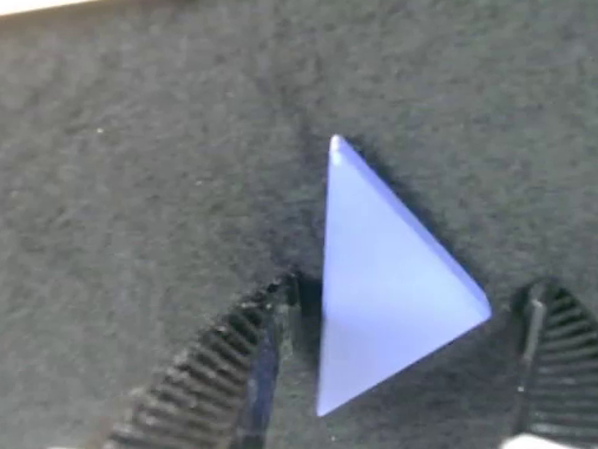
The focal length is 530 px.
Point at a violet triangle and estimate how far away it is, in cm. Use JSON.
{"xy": [387, 274], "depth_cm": 10.6}
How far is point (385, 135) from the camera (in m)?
0.10
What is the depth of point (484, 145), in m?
0.10
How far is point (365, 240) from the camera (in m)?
0.10
